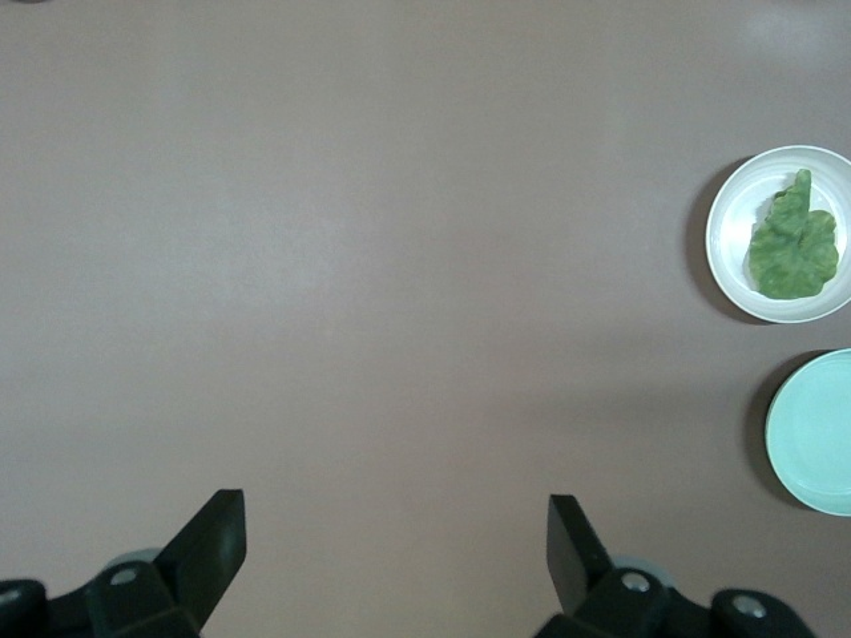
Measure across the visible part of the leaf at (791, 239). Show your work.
Physical span: about 12.6 cm
Edges: (786, 189), (797, 298)
Apparent span = sqrt((797 - 786)^2 + (298 - 189)^2) = 110 px
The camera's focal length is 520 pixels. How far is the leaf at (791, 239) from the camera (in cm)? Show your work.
Depth = focal length * physical span / apparent span = 520 * 12.6 / 110 = 59.6 cm
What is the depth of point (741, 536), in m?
0.629
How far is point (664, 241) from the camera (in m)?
0.603
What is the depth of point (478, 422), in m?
0.623
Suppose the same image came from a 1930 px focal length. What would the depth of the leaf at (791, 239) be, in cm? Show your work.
Depth = focal length * physical span / apparent span = 1930 * 12.6 / 110 = 221.1 cm
